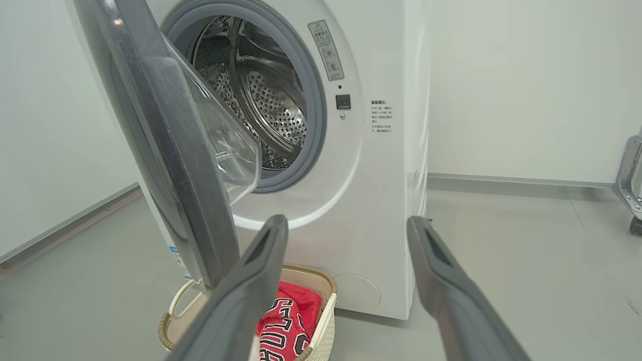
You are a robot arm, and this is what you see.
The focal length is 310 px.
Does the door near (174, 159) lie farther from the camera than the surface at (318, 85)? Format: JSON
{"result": false}
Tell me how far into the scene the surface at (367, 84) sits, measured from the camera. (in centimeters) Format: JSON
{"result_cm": 44.1}
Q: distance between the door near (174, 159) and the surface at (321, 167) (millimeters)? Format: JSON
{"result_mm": 325}
